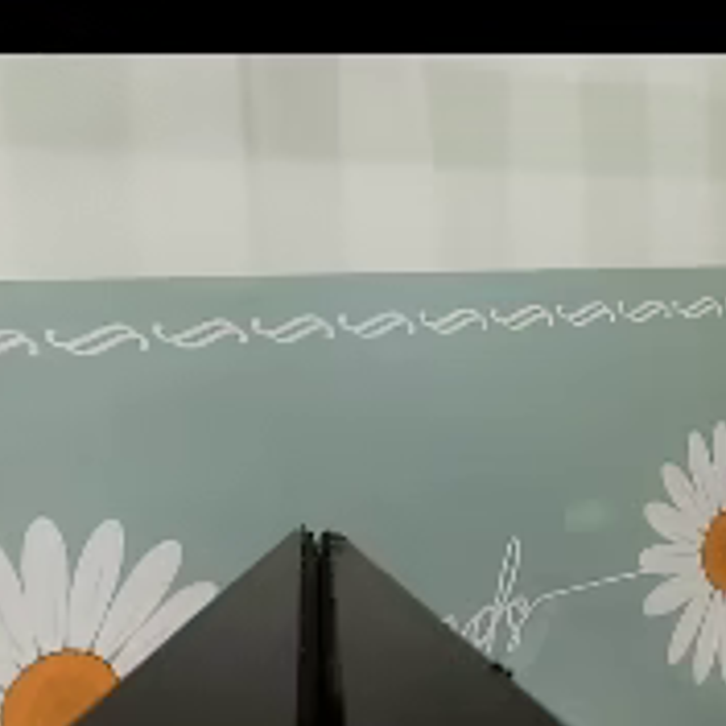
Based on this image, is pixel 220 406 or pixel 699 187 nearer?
pixel 220 406

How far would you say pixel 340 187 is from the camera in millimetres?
356

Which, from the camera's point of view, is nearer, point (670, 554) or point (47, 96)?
point (47, 96)

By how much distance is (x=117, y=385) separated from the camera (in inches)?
12.18

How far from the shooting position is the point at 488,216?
392 millimetres

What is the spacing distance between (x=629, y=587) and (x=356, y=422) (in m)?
0.156

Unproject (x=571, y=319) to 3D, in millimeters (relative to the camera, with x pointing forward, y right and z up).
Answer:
(414, 86, 18)

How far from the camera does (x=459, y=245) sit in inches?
15.12

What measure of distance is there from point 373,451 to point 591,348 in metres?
0.116

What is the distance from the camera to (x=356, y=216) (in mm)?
359

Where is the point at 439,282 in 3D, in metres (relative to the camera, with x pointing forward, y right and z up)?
(0.378, 0.029, 0.030)

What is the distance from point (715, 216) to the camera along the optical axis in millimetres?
463

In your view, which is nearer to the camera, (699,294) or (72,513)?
(72,513)

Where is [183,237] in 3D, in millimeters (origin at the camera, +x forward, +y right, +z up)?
(324, -58, 41)

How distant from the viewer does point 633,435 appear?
431mm

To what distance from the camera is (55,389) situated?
0.981 feet

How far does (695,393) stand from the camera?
0.453m

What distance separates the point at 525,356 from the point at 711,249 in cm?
12.3

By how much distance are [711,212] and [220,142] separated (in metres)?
0.244

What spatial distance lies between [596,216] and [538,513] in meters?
0.127

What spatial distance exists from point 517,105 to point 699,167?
0.108 m
